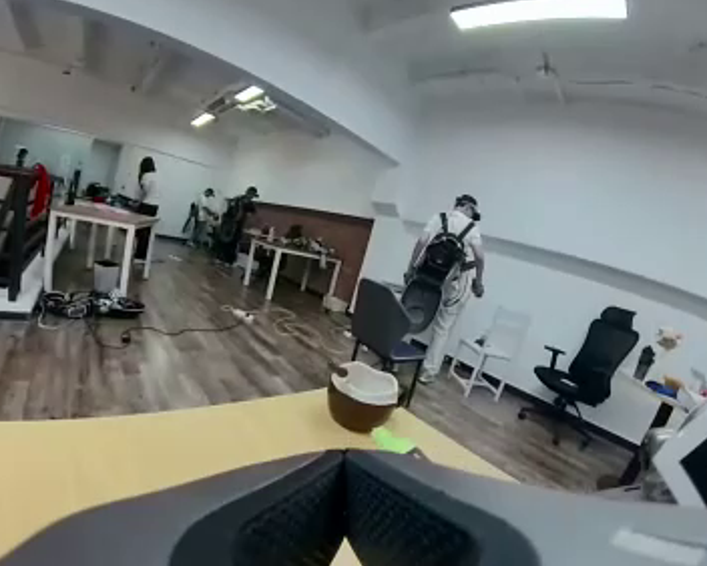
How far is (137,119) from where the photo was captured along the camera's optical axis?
4.79 metres

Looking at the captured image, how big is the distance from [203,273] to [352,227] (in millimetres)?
2537

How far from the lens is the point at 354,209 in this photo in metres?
4.88

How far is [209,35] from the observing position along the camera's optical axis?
1.95 metres

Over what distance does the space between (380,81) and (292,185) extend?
122.01 inches

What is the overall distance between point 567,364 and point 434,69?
3.83 meters

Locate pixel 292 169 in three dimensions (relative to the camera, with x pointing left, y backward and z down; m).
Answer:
(1.255, -6.032, -2.362)

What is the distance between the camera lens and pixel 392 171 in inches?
160.42

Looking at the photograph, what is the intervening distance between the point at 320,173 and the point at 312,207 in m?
0.66

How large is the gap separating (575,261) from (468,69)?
2553mm

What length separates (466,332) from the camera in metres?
3.46

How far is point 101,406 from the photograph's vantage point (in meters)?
1.16

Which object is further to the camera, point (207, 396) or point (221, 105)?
point (221, 105)

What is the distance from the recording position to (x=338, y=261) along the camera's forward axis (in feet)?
16.48

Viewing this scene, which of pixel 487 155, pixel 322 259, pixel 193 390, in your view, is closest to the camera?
pixel 193 390

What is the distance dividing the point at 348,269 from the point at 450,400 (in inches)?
114.65

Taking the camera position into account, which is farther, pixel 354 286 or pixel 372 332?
pixel 354 286

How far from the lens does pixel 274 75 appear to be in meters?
2.46

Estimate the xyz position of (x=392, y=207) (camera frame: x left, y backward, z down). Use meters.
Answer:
(-0.535, -4.086, -1.036)

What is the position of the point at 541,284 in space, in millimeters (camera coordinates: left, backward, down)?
(-2017, -2968, -10)

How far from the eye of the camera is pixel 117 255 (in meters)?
3.89

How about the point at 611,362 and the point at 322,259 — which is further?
the point at 322,259

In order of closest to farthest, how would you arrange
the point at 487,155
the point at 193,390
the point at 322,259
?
the point at 193,390 < the point at 487,155 < the point at 322,259
